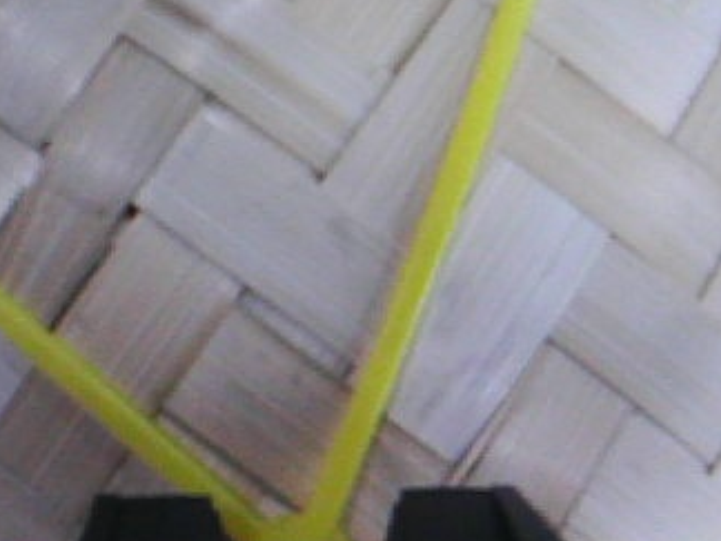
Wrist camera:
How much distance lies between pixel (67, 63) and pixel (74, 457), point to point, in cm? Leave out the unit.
4.9
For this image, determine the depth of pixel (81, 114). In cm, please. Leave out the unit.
13.5
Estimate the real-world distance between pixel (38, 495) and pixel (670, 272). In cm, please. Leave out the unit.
8.4
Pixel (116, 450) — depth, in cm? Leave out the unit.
13.2
